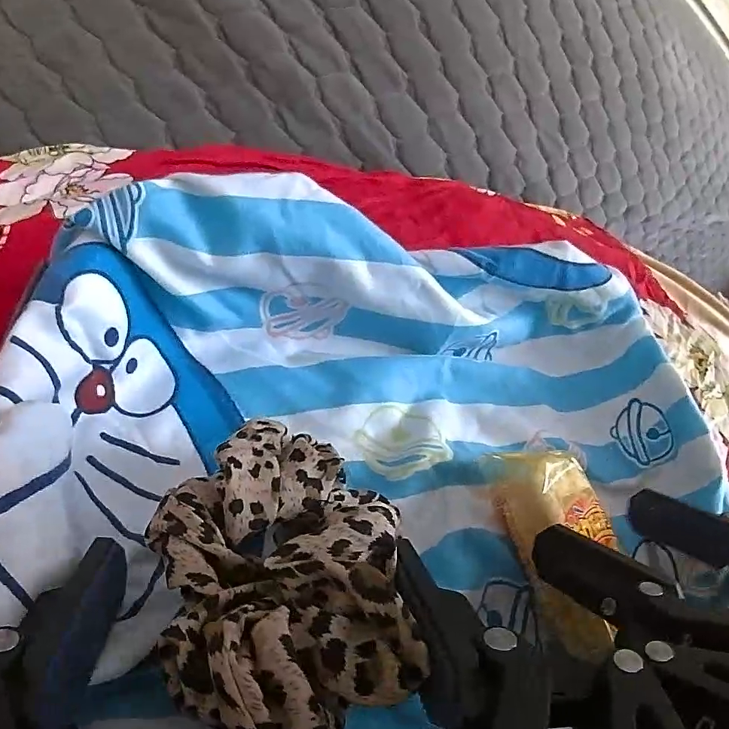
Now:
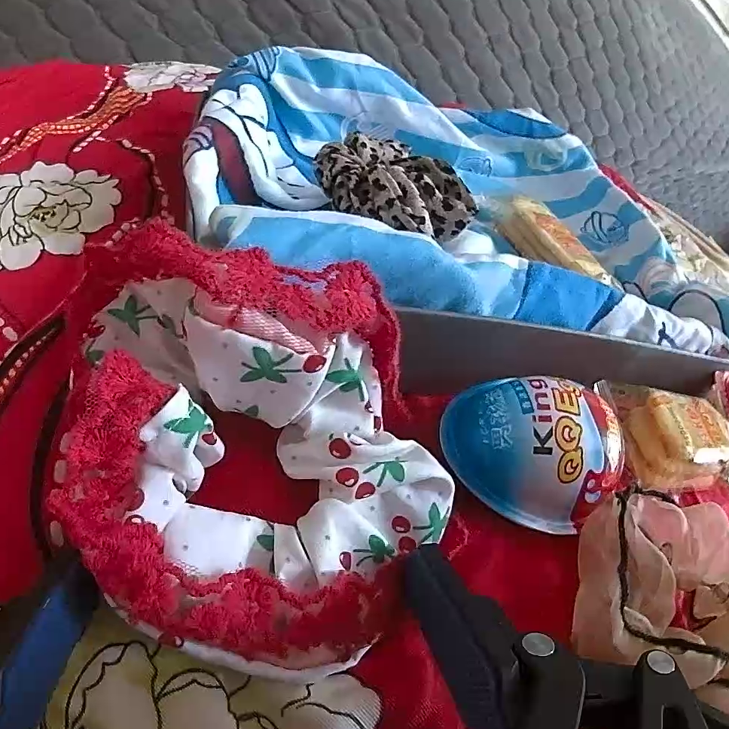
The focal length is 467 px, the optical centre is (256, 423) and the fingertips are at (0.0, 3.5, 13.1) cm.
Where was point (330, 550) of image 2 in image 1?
out of view
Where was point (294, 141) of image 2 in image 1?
[183, 337]
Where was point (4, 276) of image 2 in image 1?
out of view
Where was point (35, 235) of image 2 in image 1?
out of view
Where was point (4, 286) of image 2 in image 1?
out of view
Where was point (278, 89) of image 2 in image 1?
[143, 266]
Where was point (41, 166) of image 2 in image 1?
out of view
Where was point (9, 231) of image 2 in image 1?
out of view
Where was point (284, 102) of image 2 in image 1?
[157, 285]
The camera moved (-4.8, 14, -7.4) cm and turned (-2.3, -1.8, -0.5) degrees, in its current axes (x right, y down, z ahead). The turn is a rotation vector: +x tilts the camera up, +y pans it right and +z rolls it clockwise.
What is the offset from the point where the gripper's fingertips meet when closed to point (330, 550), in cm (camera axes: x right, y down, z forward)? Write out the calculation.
Match in image 1: out of view, so can't triangulate
Depth ≈ 10.5 cm
Right of the camera = (x - centre x) × depth / focal length = (330 - 256) × 10.5 / 467 = 1.7 cm
Down from the camera = (y - centre y) × depth / focal length = (550 - 423) × 10.5 / 467 = 2.9 cm
From the fingertips = (right, down, depth) - fingertips = (1.7, 2.9, 10.5) - (0.0, 3.5, 13.1) = (1.7, -0.6, -2.6) cm
Between the fingers? maybe
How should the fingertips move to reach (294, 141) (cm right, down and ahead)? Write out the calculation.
Match in image 1: (183, 337)
Lens distortion: too large to triangulate
Depth ≈ 26.1 cm
Right of the camera ≈ 2.5 cm
Down from the camera ≈ -18.3 cm
From the fingertips = (right, down, depth) - fingertips = (2.5, -18.3, 26.1) - (0.0, 3.5, 13.1) = (2.5, -21.8, 13.0) cm
Between the fingers? no
